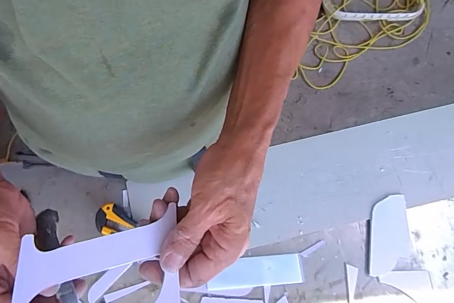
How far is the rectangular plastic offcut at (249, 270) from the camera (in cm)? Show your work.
Edges: (207, 282), (302, 273)
Real span ≈ 13.5 cm
Span in the image = √((302 - 207)² + (282 - 273)²) = 95 px
Focal length ≈ 330 px
Distance from the camera = focal length × real span / span in the image = 330 × 13.5 / 95 = 46.9 cm
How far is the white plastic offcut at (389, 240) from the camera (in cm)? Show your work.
Edges: (389, 195), (389, 272)
Real span ≈ 11.2 cm
Span in the image = 272 - 195 = 77 px
Distance from the camera = focal length × real span / span in the image = 330 × 11.2 / 77 = 48.0 cm
